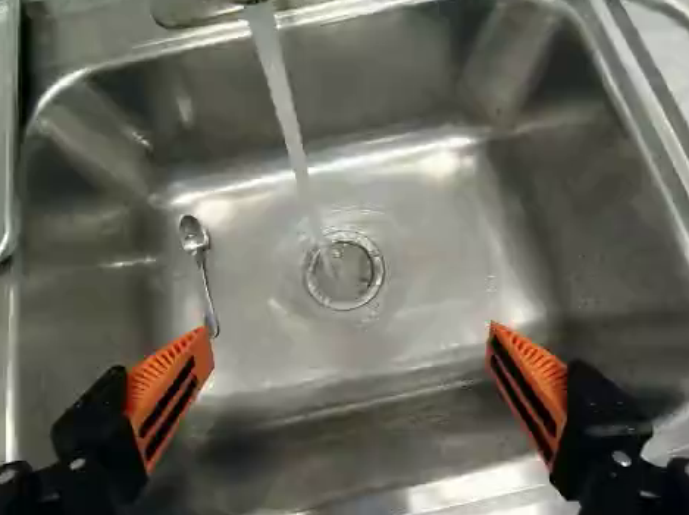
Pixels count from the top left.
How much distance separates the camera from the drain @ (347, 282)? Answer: Approx. 49.4 centimetres
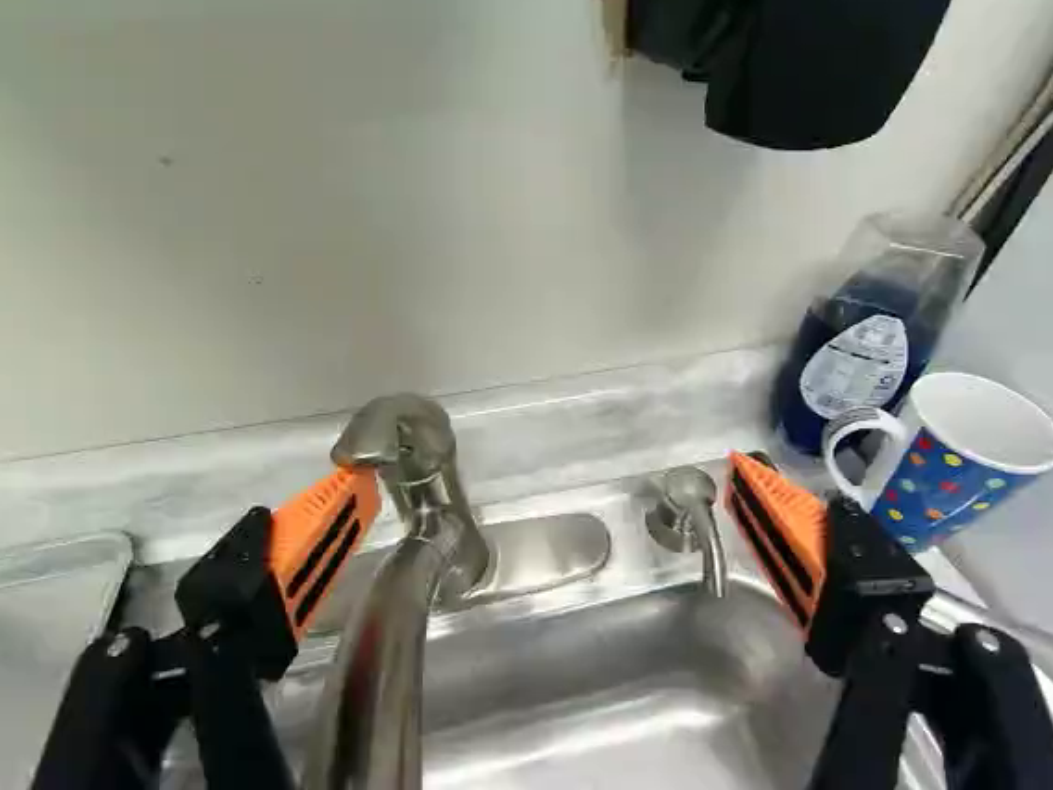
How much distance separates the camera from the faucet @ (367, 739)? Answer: Approx. 13.0 centimetres
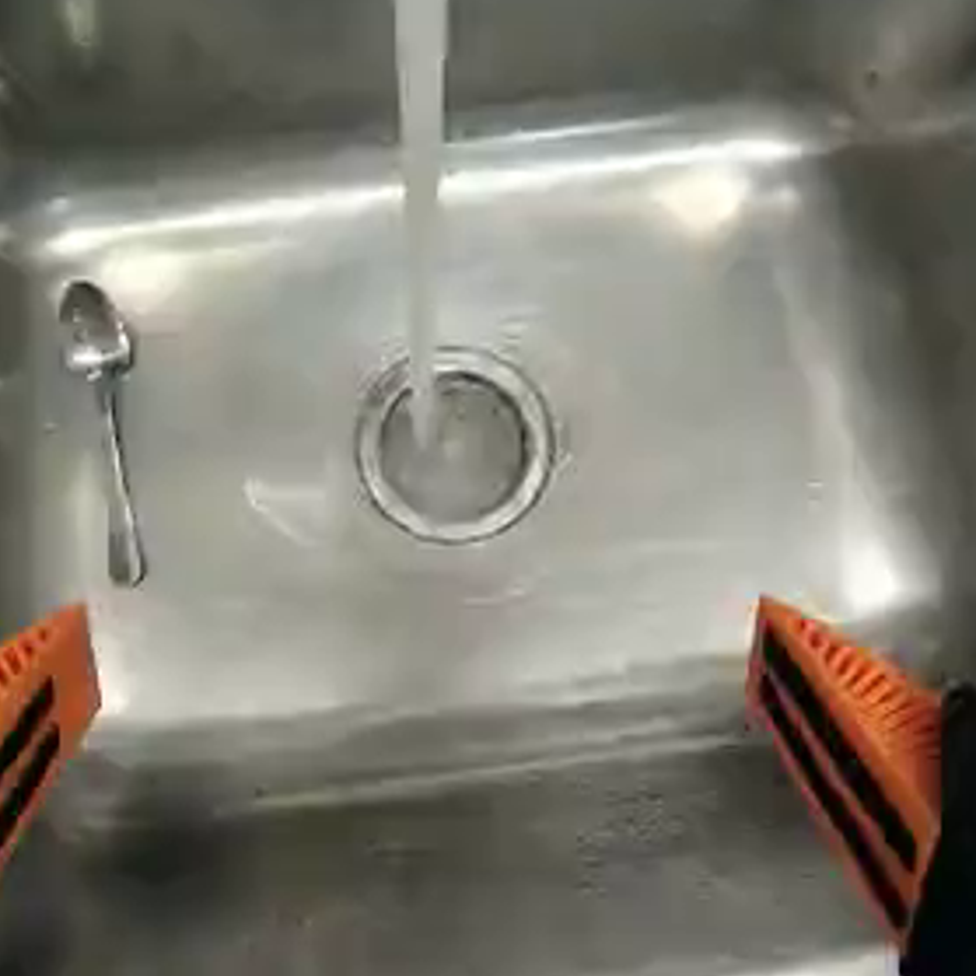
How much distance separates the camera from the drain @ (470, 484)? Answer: Approx. 48.3 centimetres
